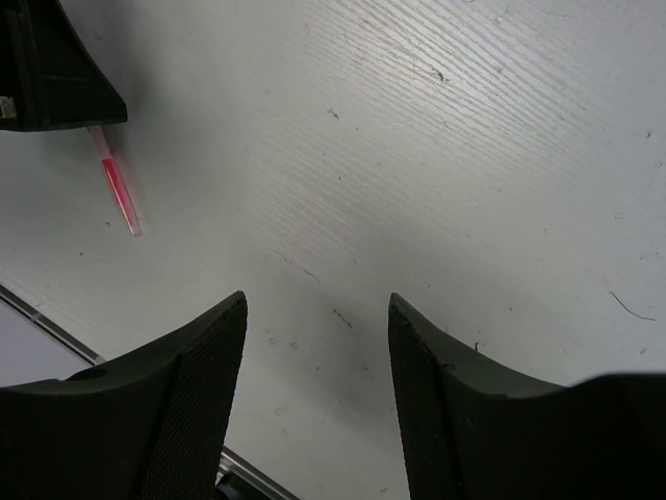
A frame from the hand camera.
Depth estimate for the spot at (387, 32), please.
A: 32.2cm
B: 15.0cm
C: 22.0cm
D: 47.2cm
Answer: C: 22.0cm
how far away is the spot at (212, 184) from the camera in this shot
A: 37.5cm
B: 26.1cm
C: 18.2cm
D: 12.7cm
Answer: B: 26.1cm
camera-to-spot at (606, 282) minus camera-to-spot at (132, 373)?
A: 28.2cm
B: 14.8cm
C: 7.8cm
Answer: B: 14.8cm
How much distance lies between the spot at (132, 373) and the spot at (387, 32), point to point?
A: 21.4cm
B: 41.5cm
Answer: A: 21.4cm
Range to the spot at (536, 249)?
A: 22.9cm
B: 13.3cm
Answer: A: 22.9cm
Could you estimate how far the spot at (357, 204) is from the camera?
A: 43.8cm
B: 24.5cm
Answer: B: 24.5cm
